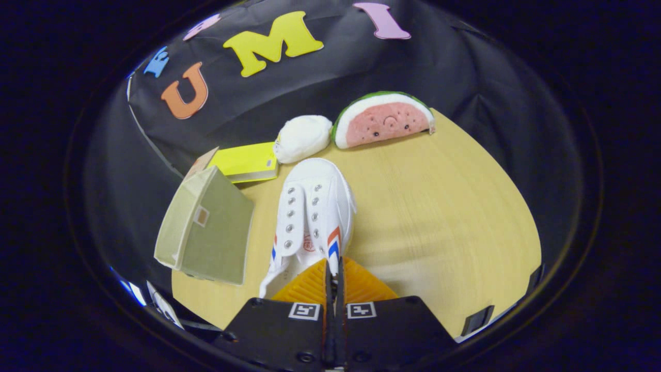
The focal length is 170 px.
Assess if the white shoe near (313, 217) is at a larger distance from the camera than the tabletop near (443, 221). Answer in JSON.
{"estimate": false}
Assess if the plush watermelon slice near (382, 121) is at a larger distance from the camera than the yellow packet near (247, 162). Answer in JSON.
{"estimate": false}
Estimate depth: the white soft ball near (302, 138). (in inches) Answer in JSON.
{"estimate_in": 16.5}
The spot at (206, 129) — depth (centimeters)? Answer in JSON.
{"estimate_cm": 55.5}
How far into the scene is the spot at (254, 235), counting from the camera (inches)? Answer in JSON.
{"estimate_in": 13.8}
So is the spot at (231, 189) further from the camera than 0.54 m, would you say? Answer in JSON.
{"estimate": false}
